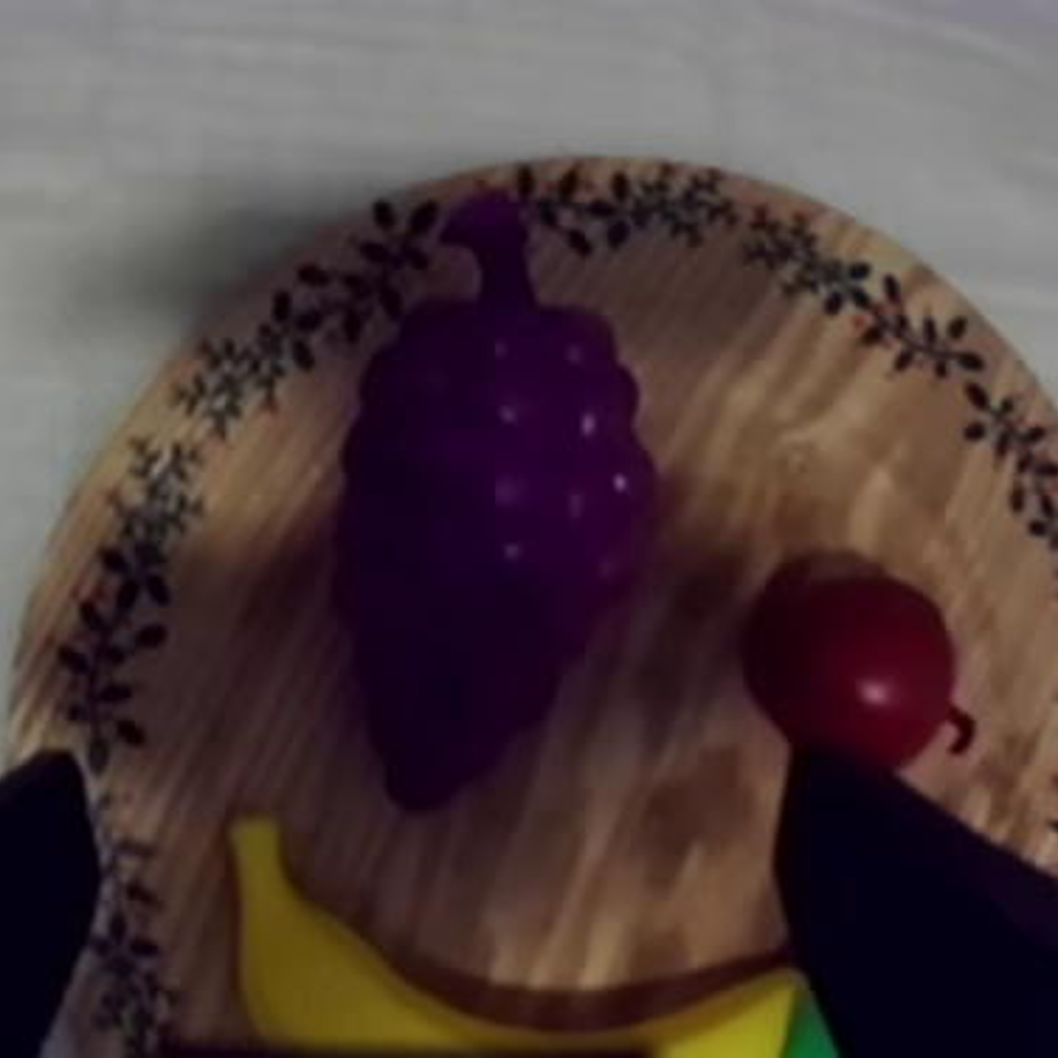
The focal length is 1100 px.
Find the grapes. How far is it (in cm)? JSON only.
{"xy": [491, 519], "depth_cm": 22.4}
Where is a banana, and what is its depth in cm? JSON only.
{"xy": [350, 989], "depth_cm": 23.5}
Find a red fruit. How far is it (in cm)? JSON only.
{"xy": [859, 662], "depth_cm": 24.5}
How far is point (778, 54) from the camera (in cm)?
29.3
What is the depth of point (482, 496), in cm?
22.3
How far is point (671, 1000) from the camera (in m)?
0.273
